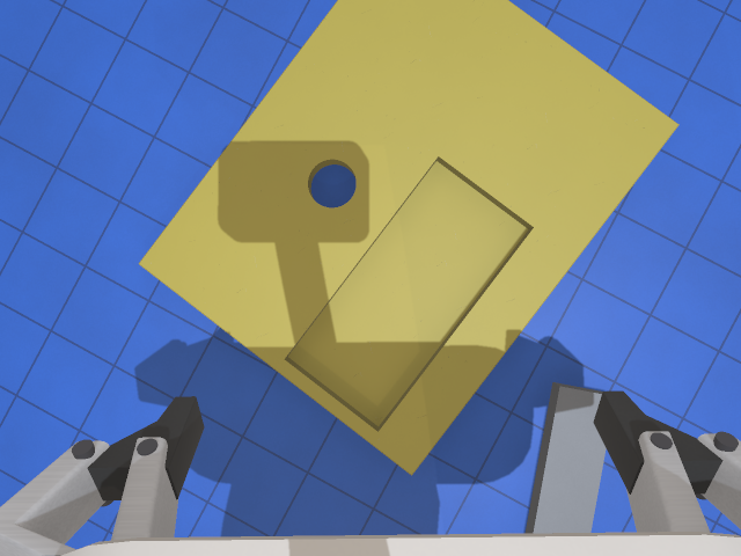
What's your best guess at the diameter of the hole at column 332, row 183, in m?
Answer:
0.02 m
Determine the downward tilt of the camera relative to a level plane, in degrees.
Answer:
88 deg
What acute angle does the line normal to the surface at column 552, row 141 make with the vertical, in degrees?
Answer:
0 deg
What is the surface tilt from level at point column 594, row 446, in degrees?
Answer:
0 deg
